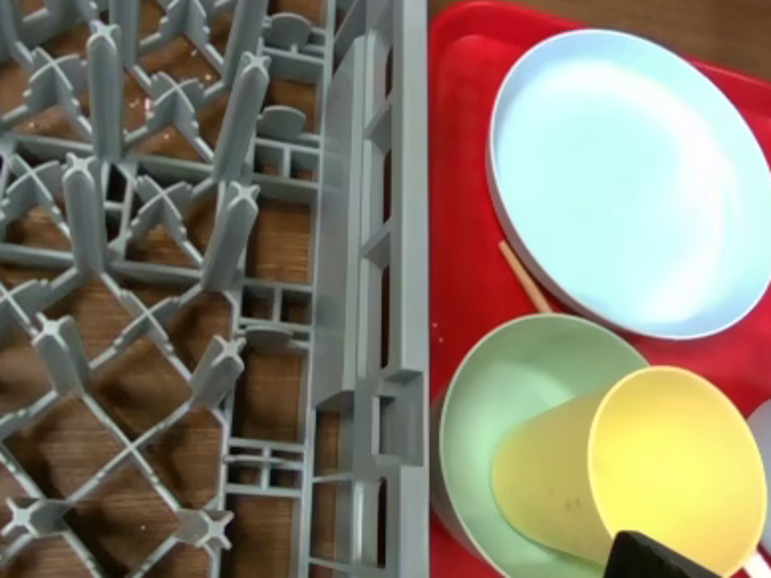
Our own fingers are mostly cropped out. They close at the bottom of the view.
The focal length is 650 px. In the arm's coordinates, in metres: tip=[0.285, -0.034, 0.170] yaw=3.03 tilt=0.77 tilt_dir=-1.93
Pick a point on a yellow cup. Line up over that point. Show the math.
Yellow cup: pixel (634, 457)
Where the gripper would land: (196, 541)
Gap right in the image ≈ 0.177 m
Gap up in the image ≈ 0.033 m
Image right, in the arm's axes = (cos(yaw), sin(yaw)) = (cos(3.03), sin(3.03)) = (-0.994, 0.111)
Image up, in the arm's axes = (-sin(yaw), cos(yaw)) = (-0.111, -0.994)
Move = gap right × image right + gap up × image up = 0.177 × (-0.994, 0.111) + 0.033 × (-0.111, -0.994) = (-0.180, -0.013) m
Target = tip + move = (0.285, -0.034) + (-0.180, -0.013) = (0.105, -0.047) m
Length of the move = √((-0.180)² + (-0.013)²) = 0.180 m
Already lined up (within 0.02 m)? 0.180 ≥ 0.02, so no
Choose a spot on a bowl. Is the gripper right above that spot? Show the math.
Bowl: pixel (630, 179)
Where the gripper would land: (196, 541)
Gap right in the image ≈ 0.241 m
Gap up in the image ≈ 0.197 m
Image right, in the arm's axes = (cos(yaw), sin(yaw)) = (cos(3.03), sin(3.03)) = (-0.994, 0.111)
Image up, in the arm's axes = (-sin(yaw), cos(yaw)) = (-0.111, -0.994)
Move = gap right × image right + gap up × image up = 0.241 × (-0.994, 0.111) + 0.197 × (-0.111, -0.994) = (-0.261, -0.169) m
Target = tip + move = (0.285, -0.034) + (-0.261, -0.169) = (0.024, -0.203) m
Length of the move = √((-0.261)² + (-0.169)²) = 0.311 m
Lined up (within 0.02 m)? 0.311 ≥ 0.02, so no
